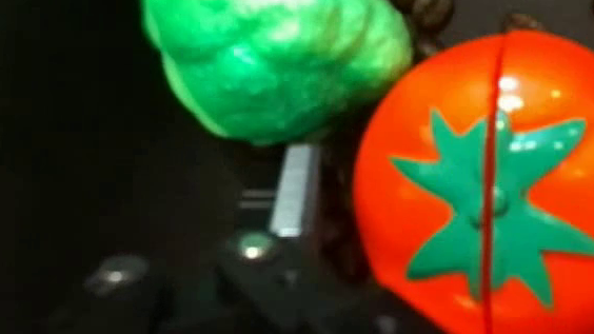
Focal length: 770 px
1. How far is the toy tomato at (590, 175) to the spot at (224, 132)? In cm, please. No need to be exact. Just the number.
7
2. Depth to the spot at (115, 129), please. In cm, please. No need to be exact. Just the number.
16
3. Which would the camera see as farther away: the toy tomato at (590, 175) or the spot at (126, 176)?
spot at (126, 176)
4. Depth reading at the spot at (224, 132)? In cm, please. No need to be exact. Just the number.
16
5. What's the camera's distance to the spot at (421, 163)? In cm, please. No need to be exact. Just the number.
15
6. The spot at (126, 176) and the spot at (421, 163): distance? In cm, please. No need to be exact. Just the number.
6
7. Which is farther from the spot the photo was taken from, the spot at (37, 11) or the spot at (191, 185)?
spot at (191, 185)
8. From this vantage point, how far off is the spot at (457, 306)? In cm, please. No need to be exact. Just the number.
15
